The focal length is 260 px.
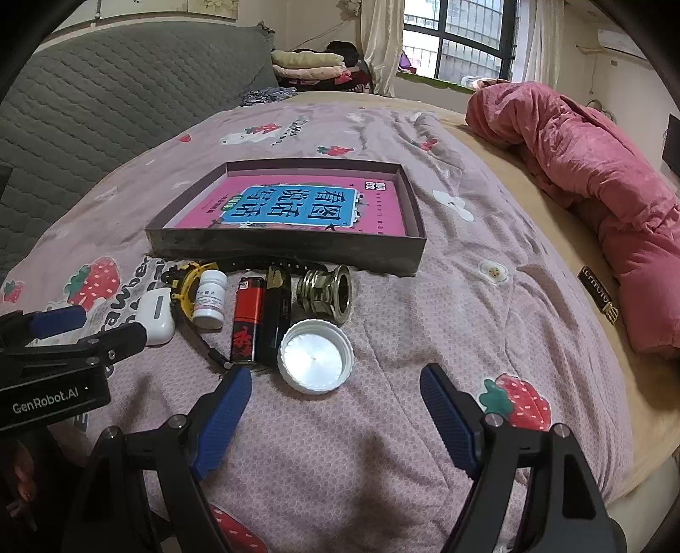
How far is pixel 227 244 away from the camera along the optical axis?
0.762 ft

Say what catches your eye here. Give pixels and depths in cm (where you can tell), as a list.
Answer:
- cap (315,355): 17.4 cm
- lilac strawberry-print bedsheet (425,306): 19.8 cm
- pink quilt (595,179)
- lighter (247,323): 19.3 cm

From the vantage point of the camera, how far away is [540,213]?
1.310ft

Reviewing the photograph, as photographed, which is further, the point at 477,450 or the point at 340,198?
the point at 340,198

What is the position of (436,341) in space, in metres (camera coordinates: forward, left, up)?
(0.176, -0.070, -0.031)

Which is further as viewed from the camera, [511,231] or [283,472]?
[511,231]

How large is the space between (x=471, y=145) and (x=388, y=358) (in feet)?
2.62

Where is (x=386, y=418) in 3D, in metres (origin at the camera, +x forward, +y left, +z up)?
(0.150, -0.031, -0.077)

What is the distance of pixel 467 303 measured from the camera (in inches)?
8.28

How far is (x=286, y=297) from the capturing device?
20.0cm

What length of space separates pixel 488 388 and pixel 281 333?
0.518 feet

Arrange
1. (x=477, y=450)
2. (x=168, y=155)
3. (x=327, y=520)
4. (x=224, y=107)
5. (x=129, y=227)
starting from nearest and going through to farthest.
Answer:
1. (x=477, y=450)
2. (x=327, y=520)
3. (x=129, y=227)
4. (x=168, y=155)
5. (x=224, y=107)

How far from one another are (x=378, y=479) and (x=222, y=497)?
95mm

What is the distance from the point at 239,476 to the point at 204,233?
0.21 meters

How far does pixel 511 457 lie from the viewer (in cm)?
5.1

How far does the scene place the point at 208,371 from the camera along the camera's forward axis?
17.0cm

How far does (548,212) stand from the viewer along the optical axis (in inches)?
16.20

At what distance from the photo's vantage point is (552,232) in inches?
13.98
